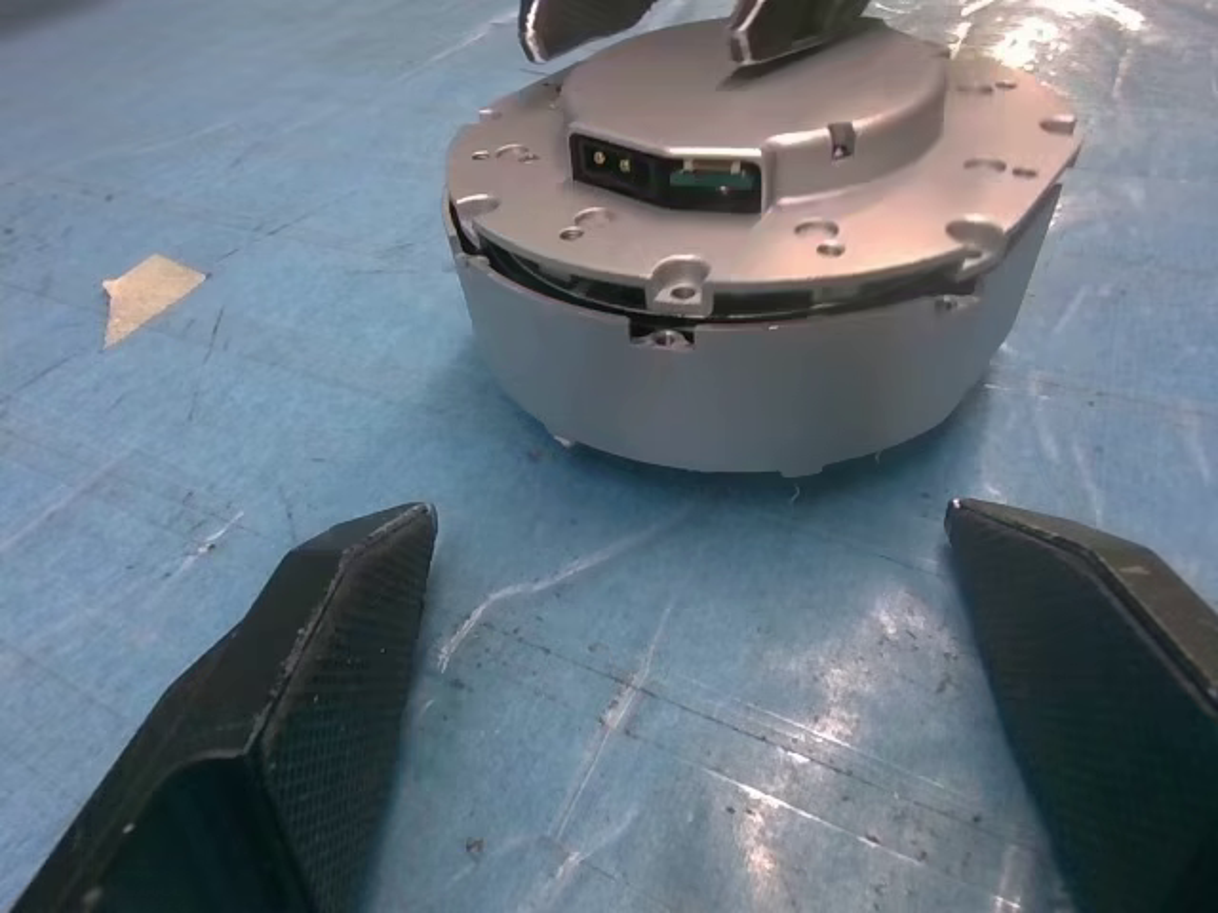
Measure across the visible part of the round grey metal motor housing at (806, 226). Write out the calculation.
Actual span ≈ 8.7 cm
Endpoints: (476, 340), (1075, 134)
Apparent span = √((1075 - 476)² + (340 - 134)²) = 633 px
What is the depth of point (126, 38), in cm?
34.3
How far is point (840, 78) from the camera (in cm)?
9.8
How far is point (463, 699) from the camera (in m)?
0.096
